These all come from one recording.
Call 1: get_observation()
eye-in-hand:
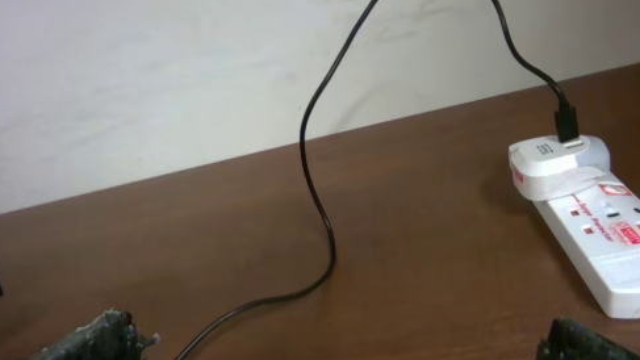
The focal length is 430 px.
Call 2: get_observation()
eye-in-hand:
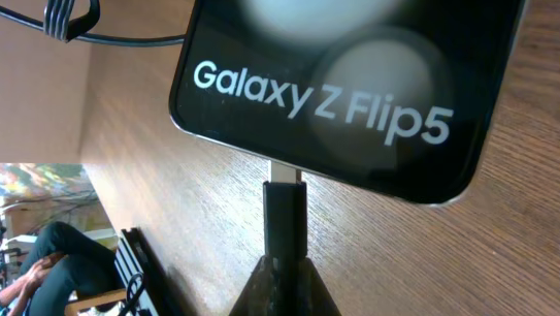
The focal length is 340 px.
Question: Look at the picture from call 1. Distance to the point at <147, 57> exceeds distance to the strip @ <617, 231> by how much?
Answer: 31.2 cm

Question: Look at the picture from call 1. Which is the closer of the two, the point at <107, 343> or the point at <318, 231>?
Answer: the point at <107, 343>

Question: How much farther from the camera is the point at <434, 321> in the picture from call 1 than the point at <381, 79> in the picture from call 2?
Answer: 22.8 cm

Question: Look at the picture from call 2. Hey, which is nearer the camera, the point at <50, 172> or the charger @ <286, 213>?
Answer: the charger @ <286, 213>

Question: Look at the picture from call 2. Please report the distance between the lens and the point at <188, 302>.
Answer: 37.5 cm

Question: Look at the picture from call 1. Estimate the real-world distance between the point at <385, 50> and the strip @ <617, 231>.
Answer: 37.7 cm

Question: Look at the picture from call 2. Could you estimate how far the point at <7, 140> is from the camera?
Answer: 67.6 cm

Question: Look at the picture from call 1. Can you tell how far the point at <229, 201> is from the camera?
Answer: 54.0 cm

